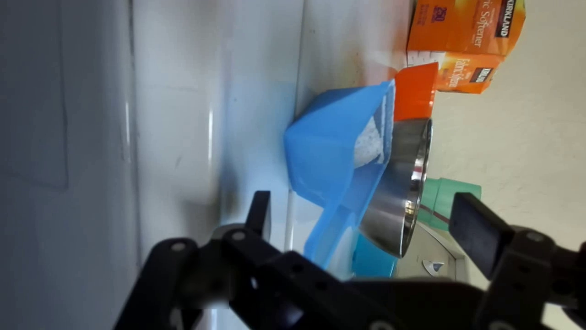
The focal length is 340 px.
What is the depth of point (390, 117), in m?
0.22
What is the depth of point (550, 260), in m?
0.10
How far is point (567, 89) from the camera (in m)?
0.65
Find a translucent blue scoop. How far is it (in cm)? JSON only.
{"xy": [336, 186], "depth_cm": 16.4}
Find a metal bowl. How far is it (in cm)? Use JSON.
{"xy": [387, 225], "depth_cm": 24.8}
